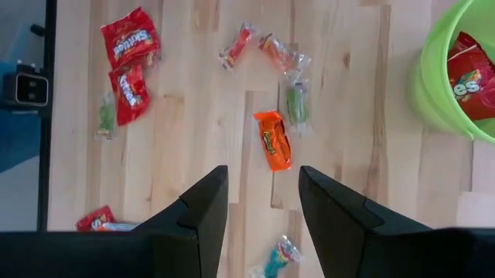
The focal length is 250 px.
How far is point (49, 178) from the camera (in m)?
0.406
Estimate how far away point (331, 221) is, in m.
0.078
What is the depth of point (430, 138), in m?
0.298
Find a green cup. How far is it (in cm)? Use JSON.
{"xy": [469, 18], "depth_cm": 24.2}
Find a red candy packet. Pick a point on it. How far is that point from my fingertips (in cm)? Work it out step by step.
Where the fingertips would meet: at (270, 180), depth ≈ 10.9 cm
Red candy packet: at (128, 80), depth ≈ 35.8 cm
Forward = object depth - fingertip depth = 35.8 - 10.9 = 24.9 cm
Right of the fingertips ≈ -18.0 cm
Down from the fingertips ≈ -10.0 cm
Straight-line distance = sqrt(forward^2 + right^2 + down^2) = sqrt(24.9^2 + (-18.0)^2 + (-10.0)^2) = 32.3 cm
